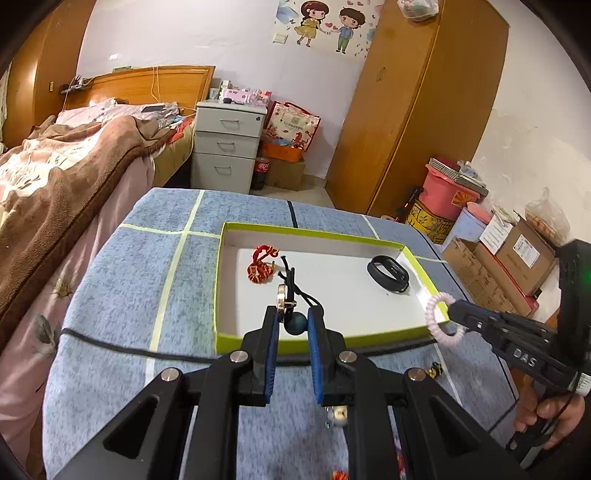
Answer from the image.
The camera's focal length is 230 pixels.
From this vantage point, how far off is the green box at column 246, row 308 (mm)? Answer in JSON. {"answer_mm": 213}
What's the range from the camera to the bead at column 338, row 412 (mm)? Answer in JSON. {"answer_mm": 145}
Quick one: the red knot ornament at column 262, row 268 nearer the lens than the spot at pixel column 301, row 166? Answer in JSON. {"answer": true}
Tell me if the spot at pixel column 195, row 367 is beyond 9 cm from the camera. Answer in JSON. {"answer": true}
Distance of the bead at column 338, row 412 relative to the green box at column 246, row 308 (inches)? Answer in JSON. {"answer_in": 5.0}
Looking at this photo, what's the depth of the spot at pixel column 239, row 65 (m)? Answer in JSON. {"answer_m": 1.169}
